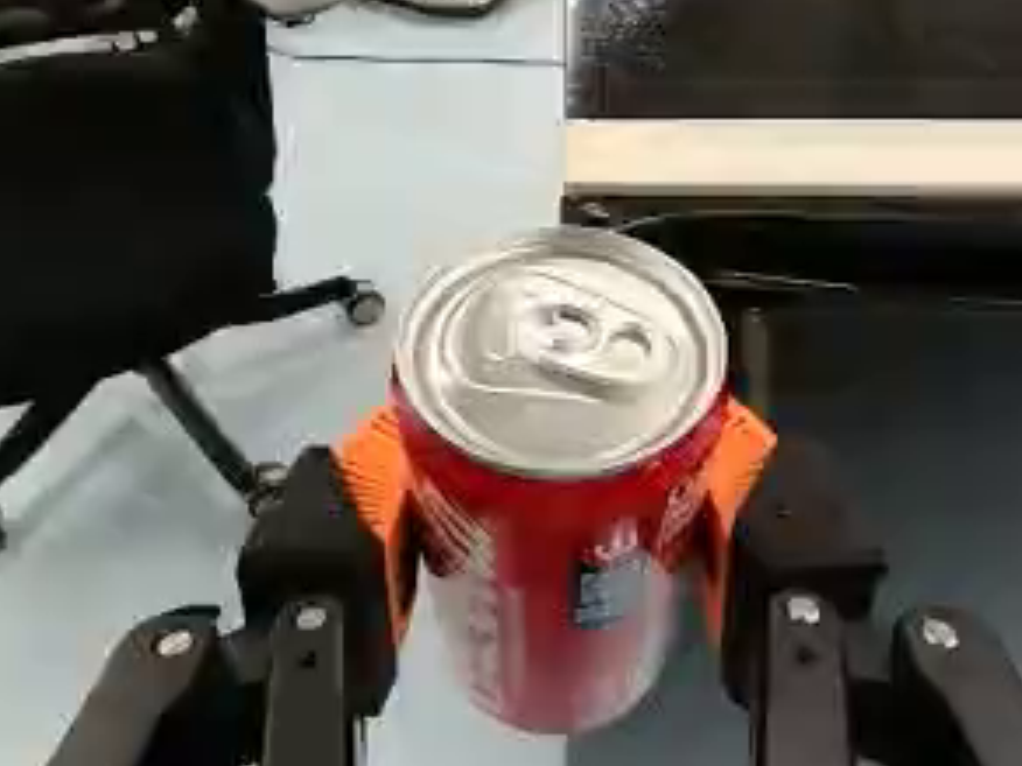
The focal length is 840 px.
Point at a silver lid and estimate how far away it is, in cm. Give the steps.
Position in the image: (568, 351)
Edge pixels: (423, 419), (704, 293)
Size in pixels = √((704 − 423)² + (419 − 293)²) = 308 px
Physical size ≈ 5.6 cm
Distance from the camera = focal length × physical size ÷ size in pixels = 840 × 5.6 ÷ 308 = 15.3 cm
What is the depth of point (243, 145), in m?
0.94
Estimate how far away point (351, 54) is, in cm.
218.0
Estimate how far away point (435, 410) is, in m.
0.14
